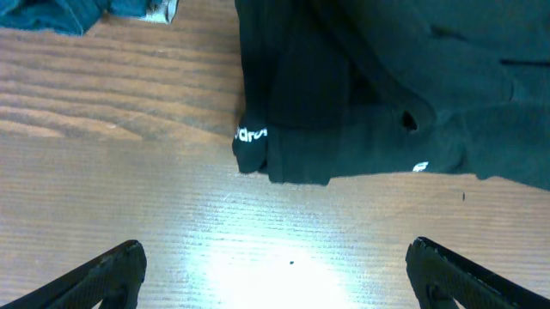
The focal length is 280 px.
If you cut the photo in half but wanted to keep the part of the black garment located at column 398, row 85, which half would you keep, right or left?
A. left
B. right
B. right
If I pad the canvas so the black garment located at column 398, row 85 ends up centred, which side needs no padding, left or right?
A. left
B. right
A. left
